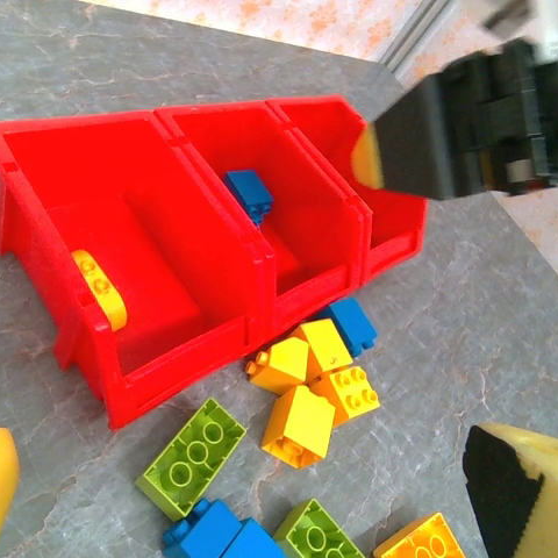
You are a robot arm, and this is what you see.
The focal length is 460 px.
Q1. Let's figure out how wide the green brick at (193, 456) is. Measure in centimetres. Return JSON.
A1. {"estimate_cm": 3.3}

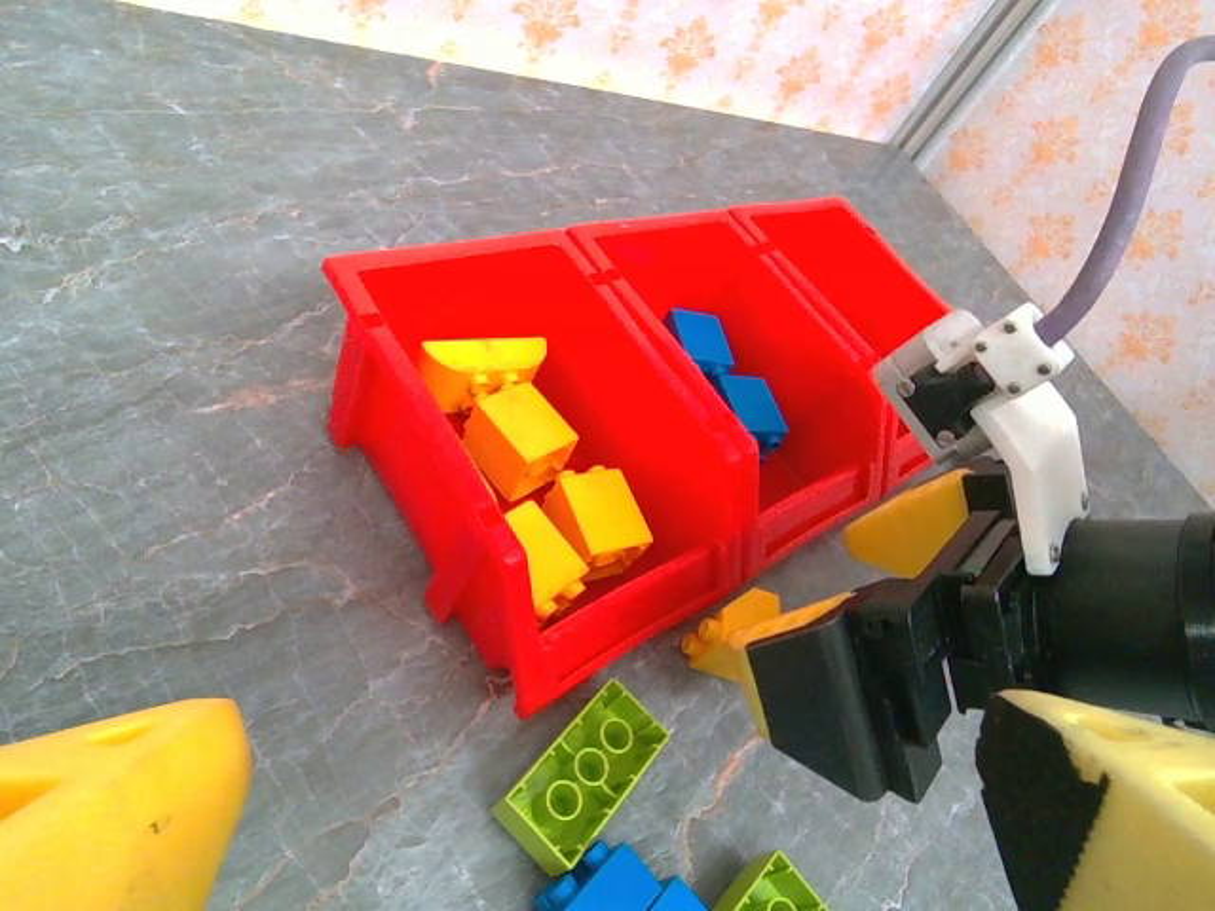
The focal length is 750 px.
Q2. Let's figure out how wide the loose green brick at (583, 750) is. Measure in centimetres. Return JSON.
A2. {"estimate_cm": 3.2}

